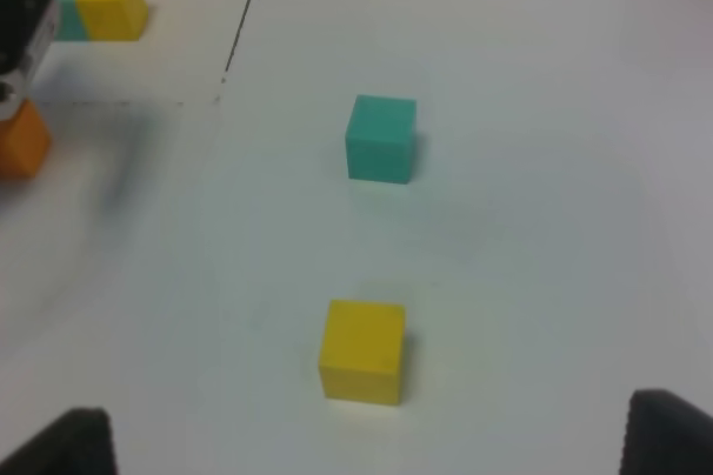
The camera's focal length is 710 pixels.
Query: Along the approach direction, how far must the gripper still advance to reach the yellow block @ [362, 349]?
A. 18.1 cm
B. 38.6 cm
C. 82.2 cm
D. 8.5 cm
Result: A
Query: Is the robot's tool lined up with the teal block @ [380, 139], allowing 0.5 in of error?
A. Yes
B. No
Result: B
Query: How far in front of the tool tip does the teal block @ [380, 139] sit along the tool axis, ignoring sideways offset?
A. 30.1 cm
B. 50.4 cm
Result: A
